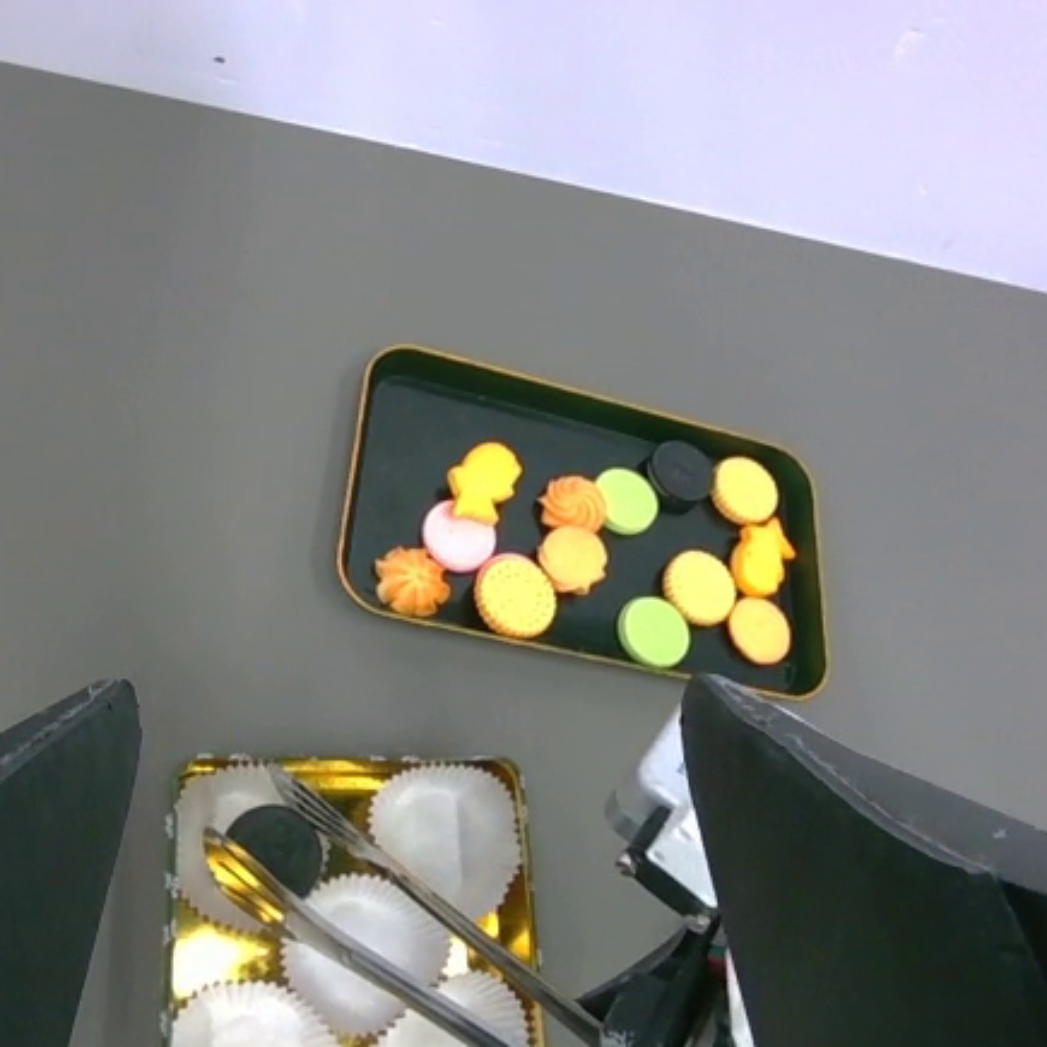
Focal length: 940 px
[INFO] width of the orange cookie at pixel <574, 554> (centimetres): 4.3
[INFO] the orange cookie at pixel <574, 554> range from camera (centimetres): 56.3
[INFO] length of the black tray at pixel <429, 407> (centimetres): 31.3
